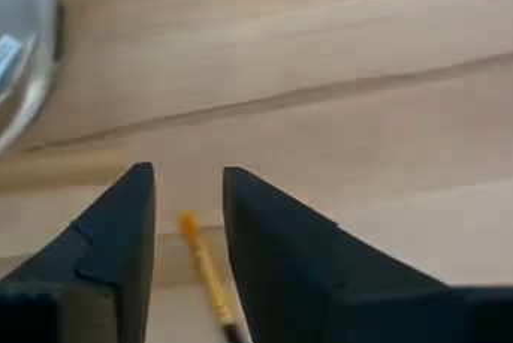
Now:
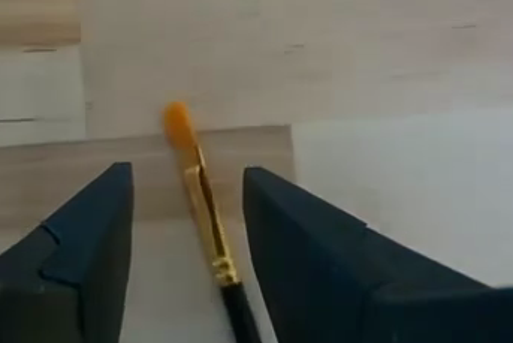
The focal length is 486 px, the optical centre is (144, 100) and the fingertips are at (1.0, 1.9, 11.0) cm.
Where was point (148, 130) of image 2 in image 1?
[171, 230]
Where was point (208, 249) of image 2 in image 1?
[212, 302]
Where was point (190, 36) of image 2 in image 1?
[193, 169]
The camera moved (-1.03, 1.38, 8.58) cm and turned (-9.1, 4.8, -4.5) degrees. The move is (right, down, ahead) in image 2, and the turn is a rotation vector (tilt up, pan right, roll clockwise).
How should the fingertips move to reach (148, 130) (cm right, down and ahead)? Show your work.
In image 1: (171, 230)
Lens distortion: small
Corrected for the turn = (171, 230) rotated by (9.1, -4.8, 4.5) degrees = (123, 150)
Disparity in x = 123 - 148 = -25 px
Pixels from centre = 123 - 144 = -21 px
Depth = (focal length × move right - pixels from centre × move ahead) / disparity = (486 × (-1.03) - (-21) × 8.58) / (-25) = (-500.58 - (-180.18)) / (-25) = -320.4 / (-25) = 12.8 cm
Right of the camera = (x - centre x) × depth / focal length = (148 - 144) × 12.8 / 486 = 0.1 cm
Down from the camera = (y - centre y) × depth / focal length = (130 - 100) × 12.8 / 486 = 0.8 cm
Offset = (right, down, depth) - fingertips = (0.1, 0.8, 12.8) - (1.0, 1.9, 11.0) = (-0.9, -1.1, 1.8) cm
Between the fingers? no
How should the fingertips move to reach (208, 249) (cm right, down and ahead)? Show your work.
In image 1: (212, 302)
Lens distortion: small
Corrected for the turn = (212, 302) rotated by (9.1, -4.8, 4.5) degrees = (156, 218)
Disparity in x = 156 - 208 = -52 px
Pixels from centre = 156 - 144 = 12 px
Depth = (focal length × move right - pixels from centre × move ahead) / disparity = (486 × (-1.03) - 12 × 8.58) / (-52) = (-500.58 - 102.96) / (-52) = -603.54 / (-52) = 11.6 cm
Right of the camera = (x - centre x) × depth / focal length = (208 - 144) × 11.6 / 486 = 1.5 cm
Down from the camera = (y - centre y) × depth / focal length = (249 - 100) × 11.6 / 486 = 3.6 cm
Offset = (right, down, depth) - fingertips = (1.5, 3.6, 11.6) - (1.0, 1.9, 11.0) = (0.5, 1.7, 0.6) cm
Between the fingers? maybe
